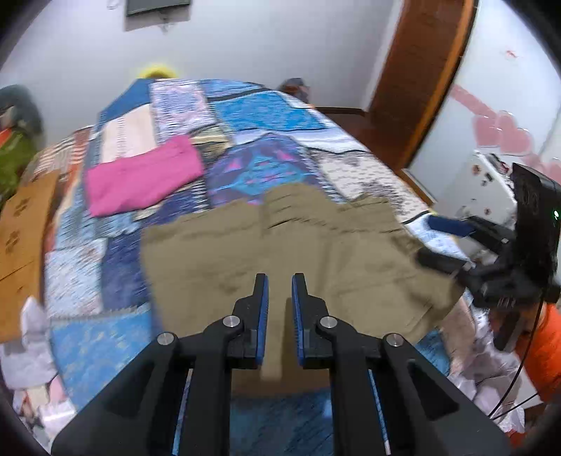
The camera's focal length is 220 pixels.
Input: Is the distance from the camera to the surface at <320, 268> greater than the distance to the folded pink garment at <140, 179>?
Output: no
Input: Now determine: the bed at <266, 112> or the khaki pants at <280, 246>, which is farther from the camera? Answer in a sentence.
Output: That would be the bed.
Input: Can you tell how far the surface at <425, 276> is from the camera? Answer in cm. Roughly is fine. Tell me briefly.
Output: Roughly 19 centimetres from the viewpoint.
